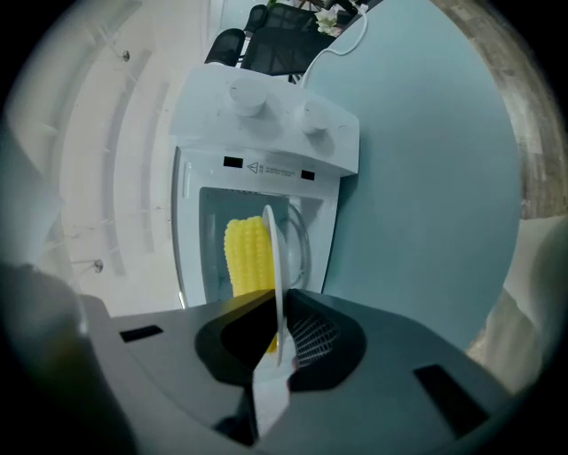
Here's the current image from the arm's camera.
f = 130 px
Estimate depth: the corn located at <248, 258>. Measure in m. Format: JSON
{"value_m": 0.109}

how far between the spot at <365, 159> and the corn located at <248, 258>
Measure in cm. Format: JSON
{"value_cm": 20.6}

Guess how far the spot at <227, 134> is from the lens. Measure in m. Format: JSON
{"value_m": 0.121}

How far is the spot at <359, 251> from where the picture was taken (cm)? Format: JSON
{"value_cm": 18.5}

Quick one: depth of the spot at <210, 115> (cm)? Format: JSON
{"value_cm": 10.7}

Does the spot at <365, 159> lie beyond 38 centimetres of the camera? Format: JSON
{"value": false}

